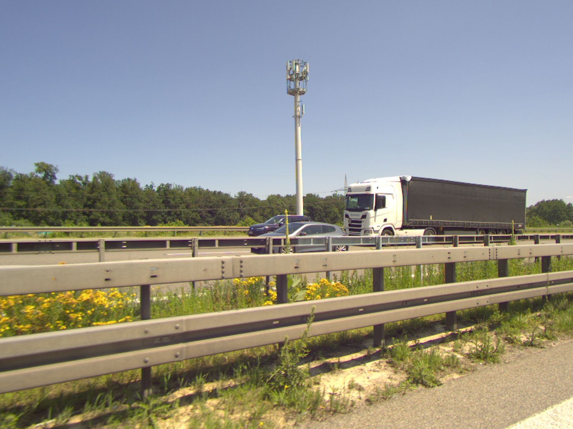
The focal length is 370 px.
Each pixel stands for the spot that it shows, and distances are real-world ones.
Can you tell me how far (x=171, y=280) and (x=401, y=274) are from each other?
5359mm

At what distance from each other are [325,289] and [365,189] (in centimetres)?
1791

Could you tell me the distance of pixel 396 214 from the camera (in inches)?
872

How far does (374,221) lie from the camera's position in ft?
73.5

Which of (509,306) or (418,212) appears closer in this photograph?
(509,306)

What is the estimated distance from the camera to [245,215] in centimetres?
3709

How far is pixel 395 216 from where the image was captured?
22.2 m

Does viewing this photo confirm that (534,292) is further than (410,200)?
No

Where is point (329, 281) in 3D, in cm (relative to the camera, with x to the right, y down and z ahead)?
(69, 105, 599)

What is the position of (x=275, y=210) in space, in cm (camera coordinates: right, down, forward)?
(-17, -7, 565)

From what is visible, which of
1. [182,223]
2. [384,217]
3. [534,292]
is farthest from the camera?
[182,223]

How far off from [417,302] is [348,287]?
6.67 feet

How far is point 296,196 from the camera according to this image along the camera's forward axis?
7817cm

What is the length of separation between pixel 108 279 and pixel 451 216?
83.7ft

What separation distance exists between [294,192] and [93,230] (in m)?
53.8

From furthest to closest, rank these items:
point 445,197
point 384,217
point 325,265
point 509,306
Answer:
point 445,197
point 384,217
point 509,306
point 325,265

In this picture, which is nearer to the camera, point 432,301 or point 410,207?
point 432,301

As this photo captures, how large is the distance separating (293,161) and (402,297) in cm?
7573

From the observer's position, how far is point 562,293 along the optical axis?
736 cm

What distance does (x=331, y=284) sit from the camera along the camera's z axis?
234 inches

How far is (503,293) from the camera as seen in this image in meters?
5.05

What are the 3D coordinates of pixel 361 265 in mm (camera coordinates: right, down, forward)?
(803, 524, 3980)

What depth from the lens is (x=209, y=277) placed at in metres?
3.05
